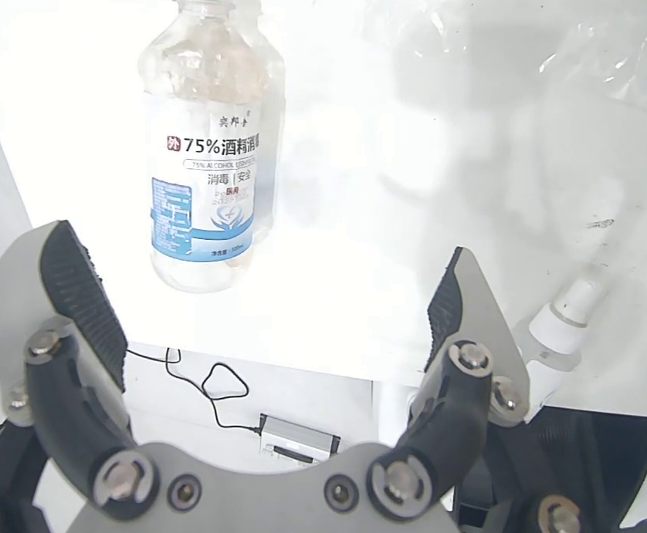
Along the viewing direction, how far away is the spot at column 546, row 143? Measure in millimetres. around 208 millimetres
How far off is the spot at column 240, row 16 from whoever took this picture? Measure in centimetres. around 19.3 centimetres
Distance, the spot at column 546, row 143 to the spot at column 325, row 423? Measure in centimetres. around 125.9 centimetres
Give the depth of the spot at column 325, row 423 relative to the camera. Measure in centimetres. around 130.7 centimetres
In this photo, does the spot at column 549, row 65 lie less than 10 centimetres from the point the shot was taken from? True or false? false
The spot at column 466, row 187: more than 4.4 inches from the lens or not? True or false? true
